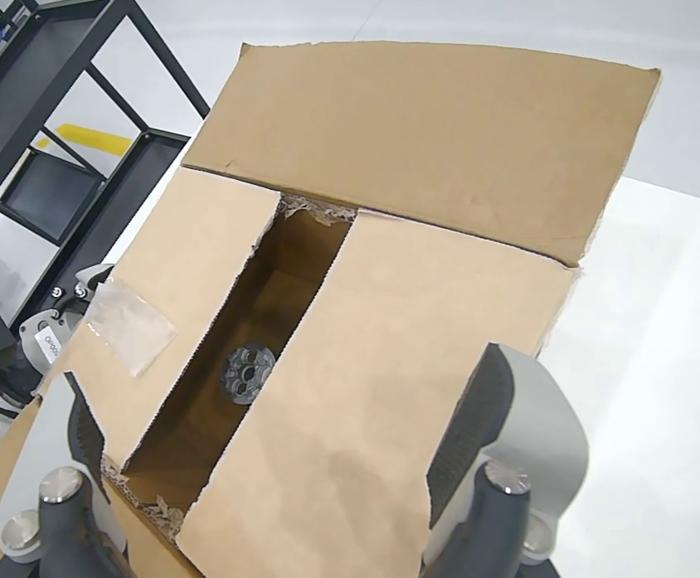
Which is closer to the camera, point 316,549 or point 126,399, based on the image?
point 316,549

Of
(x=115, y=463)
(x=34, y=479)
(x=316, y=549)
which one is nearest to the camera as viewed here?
(x=34, y=479)

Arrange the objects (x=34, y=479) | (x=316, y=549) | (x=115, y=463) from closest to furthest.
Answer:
(x=34, y=479), (x=316, y=549), (x=115, y=463)

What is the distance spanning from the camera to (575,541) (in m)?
0.28

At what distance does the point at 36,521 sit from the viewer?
0.211 ft

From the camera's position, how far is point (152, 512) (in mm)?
225

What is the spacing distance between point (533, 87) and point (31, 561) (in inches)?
11.98

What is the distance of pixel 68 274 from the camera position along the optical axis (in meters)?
0.92

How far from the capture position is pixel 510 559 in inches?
2.54

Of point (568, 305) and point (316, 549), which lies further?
point (568, 305)

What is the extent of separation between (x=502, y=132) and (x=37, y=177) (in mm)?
2161

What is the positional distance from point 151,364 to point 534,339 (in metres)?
0.24

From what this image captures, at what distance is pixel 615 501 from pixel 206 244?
35.1 cm

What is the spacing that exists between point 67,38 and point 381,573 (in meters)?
0.92

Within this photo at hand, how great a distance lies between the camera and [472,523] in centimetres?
6.9

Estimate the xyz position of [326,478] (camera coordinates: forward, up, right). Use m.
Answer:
(0.204, -0.103, -0.013)

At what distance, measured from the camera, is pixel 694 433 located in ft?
0.96

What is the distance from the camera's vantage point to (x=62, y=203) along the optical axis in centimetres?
152.8

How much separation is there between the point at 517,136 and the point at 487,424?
20.5 centimetres

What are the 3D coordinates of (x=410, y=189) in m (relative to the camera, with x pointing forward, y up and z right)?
(0.253, 0.057, 0.034)

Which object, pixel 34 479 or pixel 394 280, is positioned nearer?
pixel 34 479

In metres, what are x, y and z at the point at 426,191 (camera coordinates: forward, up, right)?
(0.249, 0.055, 0.043)

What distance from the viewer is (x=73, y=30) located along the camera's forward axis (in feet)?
2.21
